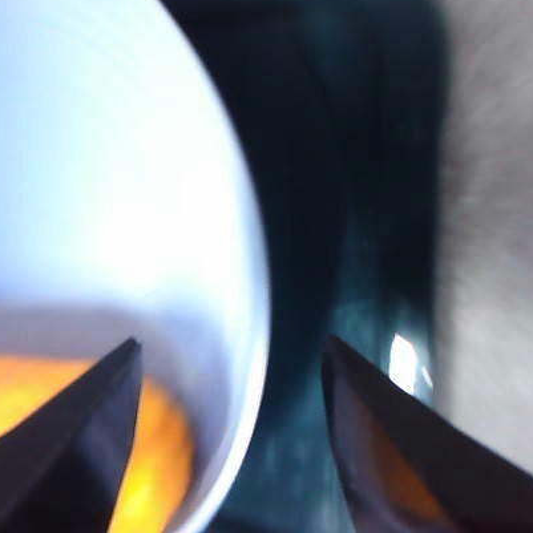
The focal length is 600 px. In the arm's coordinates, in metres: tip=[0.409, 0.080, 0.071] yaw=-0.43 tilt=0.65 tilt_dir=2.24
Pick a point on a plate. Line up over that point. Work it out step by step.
Plate: pixel (35, 161)
Going straight down, the gripper lands at: (314, 317)
Error right in the image: about -0.090 m
Error up in the image: about 0.039 m
Image right, in the arm's axes = (cos(yaw), sin(yaw)) = (cos(-0.43), sin(-0.43)) = (0.909, -0.417)
Image up, in the arm's axes = (-sin(yaw), cos(yaw)) = (0.417, 0.909)
Move = error right * image right + error up * image up = -0.090 * (0.909, -0.417) + 0.039 * (0.417, 0.909) = (-0.066, 0.073) m
Target = tip + move = (0.409, 0.080) + (-0.066, 0.073) = (0.343, 0.153) m
Distance to move = sqrt((-0.066)^2 + 0.073^2) = 0.098 m
Lined up before moving (within 0.02 m)? 0.098 >= 0.02, so no
